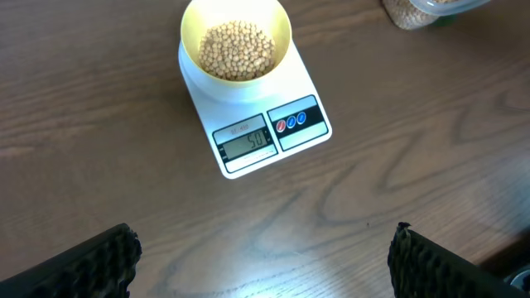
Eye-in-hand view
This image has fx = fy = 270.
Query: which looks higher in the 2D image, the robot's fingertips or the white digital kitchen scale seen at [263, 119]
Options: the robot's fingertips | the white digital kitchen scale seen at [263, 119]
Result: the white digital kitchen scale seen at [263, 119]
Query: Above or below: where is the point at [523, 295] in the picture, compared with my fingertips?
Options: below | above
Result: below
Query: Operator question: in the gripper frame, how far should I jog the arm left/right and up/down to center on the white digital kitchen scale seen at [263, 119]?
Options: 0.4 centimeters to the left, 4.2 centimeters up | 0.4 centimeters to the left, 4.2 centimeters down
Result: 0.4 centimeters to the left, 4.2 centimeters down
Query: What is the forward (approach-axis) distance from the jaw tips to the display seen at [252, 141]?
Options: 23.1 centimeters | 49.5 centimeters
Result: 23.1 centimeters
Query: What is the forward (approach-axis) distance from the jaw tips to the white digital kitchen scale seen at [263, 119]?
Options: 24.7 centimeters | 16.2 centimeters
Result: 24.7 centimeters
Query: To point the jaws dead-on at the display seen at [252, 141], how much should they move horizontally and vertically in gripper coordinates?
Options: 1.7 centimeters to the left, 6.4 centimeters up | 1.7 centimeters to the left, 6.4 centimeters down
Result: 1.7 centimeters to the left, 6.4 centimeters down
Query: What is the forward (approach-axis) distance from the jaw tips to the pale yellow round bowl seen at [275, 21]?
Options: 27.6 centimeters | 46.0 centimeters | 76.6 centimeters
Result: 27.6 centimeters
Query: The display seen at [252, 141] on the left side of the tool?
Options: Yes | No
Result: Yes
